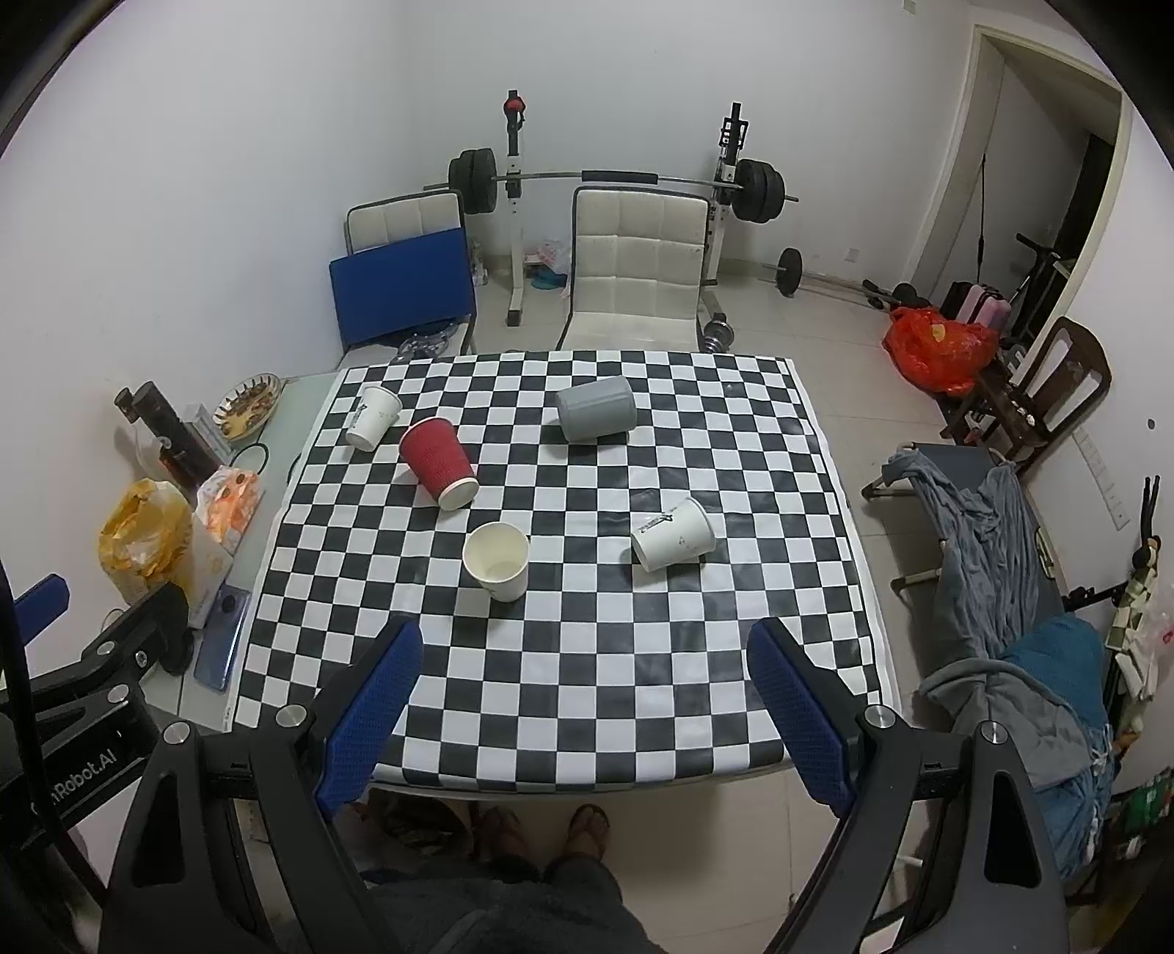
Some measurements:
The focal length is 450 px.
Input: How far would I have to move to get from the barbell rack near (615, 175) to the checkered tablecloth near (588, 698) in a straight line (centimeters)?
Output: 201 centimeters
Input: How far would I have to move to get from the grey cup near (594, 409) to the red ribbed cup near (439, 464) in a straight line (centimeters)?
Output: 23 centimeters
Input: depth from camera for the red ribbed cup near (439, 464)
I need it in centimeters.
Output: 58 centimeters
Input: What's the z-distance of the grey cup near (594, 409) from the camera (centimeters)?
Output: 64 centimeters
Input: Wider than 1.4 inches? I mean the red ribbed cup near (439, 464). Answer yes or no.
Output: yes
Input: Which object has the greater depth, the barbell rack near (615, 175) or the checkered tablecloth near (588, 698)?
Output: the barbell rack
